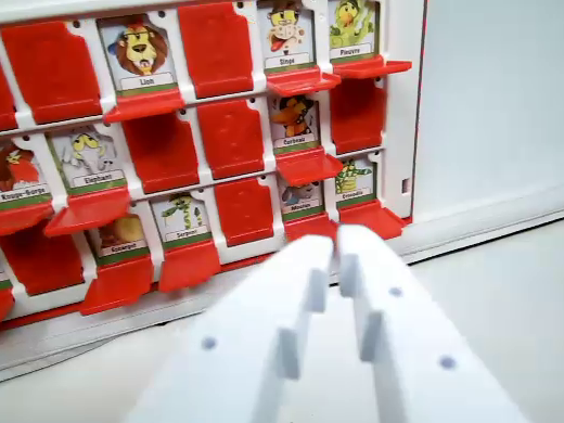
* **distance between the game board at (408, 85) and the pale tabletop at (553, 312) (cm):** 17
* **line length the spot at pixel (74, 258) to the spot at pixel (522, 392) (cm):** 24
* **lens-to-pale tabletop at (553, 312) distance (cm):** 22
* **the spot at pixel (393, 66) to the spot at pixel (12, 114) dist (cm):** 15
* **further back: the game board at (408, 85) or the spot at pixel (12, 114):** game board at (408, 85)
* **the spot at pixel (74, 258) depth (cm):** 18
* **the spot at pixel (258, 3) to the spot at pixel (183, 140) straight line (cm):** 7
